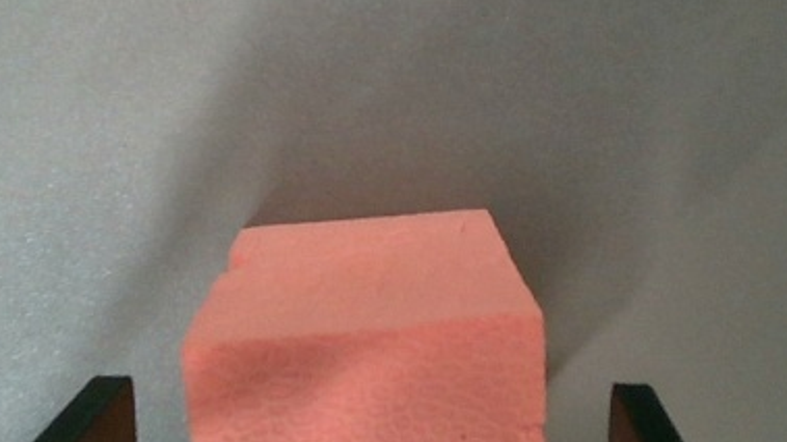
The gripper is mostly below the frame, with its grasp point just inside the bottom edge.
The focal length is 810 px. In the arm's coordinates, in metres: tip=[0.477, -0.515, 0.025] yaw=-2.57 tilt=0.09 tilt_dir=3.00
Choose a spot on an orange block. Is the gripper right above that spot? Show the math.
Orange block: pixel (370, 426)
Where the gripper would land: (373, 429)
Gap right in the image ≈ -0.001 m
Gap up in the image ≈ 0.019 m
Image right, in the arm's axes = (cos(yaw), sin(yaw)) = (cos(-2.57), sin(-2.57)) = (-0.841, -0.541)
Image up, in the arm's axes = (-sin(yaw), cos(yaw)) = (0.541, -0.841)
Move = gap right · image right + gap up · image up = -0.001 · (-0.841, -0.541) + 0.019 · (0.541, -0.841) = (0.011, -0.015) m
New position = tip + move = (0.477, -0.515) + (0.011, -0.015) = (0.488, -0.530) m
Length of the move = √(0.011² + (-0.015)²) = 0.019 m
Lined up (within 0.02 m)? 0.019 < 0.02, so yes
